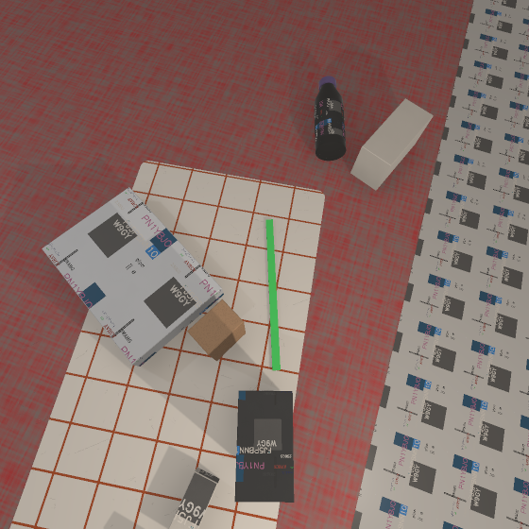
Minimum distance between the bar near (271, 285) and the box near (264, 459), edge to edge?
approximately 2.6 centimeters
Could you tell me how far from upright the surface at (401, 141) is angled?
approximately 89°
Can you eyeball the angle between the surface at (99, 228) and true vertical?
approximately 90°
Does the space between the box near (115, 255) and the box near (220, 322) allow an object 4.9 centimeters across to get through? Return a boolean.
false
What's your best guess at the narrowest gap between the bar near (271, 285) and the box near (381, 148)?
approximately 15.6 centimeters
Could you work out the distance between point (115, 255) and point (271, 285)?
approximately 22.2 centimeters
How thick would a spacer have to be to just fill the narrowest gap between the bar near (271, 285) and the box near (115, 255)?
approximately 6.5 centimeters
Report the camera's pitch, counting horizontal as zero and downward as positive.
approximately 70°
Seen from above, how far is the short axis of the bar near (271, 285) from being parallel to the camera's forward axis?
approximately 88°
